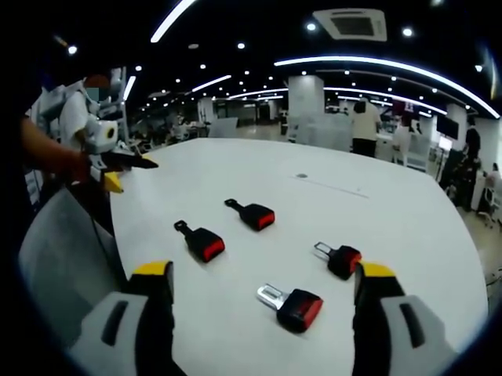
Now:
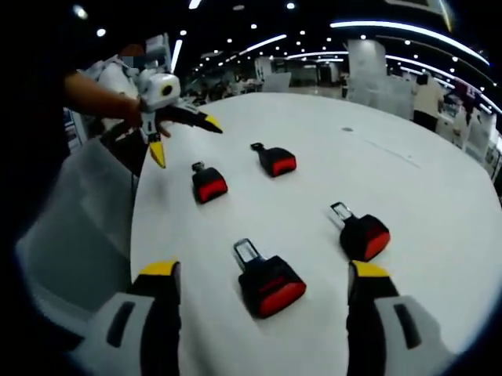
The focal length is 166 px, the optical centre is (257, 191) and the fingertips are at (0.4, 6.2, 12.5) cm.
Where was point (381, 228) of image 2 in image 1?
[354, 252]
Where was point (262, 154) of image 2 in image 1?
[242, 211]
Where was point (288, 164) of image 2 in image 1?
[269, 218]
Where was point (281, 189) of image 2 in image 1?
[268, 240]
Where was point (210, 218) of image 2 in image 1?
[219, 274]
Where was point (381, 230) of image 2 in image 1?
[355, 254]
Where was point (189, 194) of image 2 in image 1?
[186, 254]
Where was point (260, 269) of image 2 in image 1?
[289, 299]
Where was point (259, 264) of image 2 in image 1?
[287, 297]
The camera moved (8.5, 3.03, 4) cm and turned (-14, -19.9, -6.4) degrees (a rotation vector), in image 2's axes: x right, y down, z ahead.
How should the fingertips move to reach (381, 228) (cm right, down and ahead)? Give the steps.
In image 1: (354, 252)
Lens distortion: noticeable, but triangulation still works here
Corrected for the turn = (354, 252) rotated by (14, 19.9, 6.4) degrees = (434, 237)
Parallax in x = 434 - 381 = 53 px
Pixels from centre = 434 - 257 = 177 px
Depth = (focal length · move right - pixels from centre · move ahead) / parallax = (166 · 8.5 - 177 · 4) / 53 = (1411 - 708) / 53 = 703 / 53 = 13.3 cm
Right of the camera ≈ 12.8 cm
Down from the camera ≈ 3.8 cm
From the fingertips = (right, down, depth) - fingertips = (12.8, 3.8, 13.3) - (0.4, 6.2, 12.5) = (12.4, -2.4, 0.8) cm
Is that point where the fingertips would close? no
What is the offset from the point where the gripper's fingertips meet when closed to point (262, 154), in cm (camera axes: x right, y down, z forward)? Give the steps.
In image 1: (242, 211)
Lens distortion: small
Corrected for the turn = (242, 211) rotated by (14, 19.9, 6.4) degrees = (301, 171)
Parallax in x = 301 - 262 = 39 px
Pixels from centre = 301 - 257 = 44 px
Depth = (focal length · move right - pixels from centre · move ahead) / parallax = (166 · 8.5 - 44 · 4) / 39 = (1411 - 176) / 39 = 1235 / 39 = 31.7 cm
Right of the camera ≈ 0.9 cm
Down from the camera ≈ -7.2 cm
From the fingertips = (right, down, depth) - fingertips = (0.9, -7.2, 31.7) - (0.4, 6.2, 12.5) = (0.5, -13.4, 19.2) cm
Is that point where the fingertips would close? no
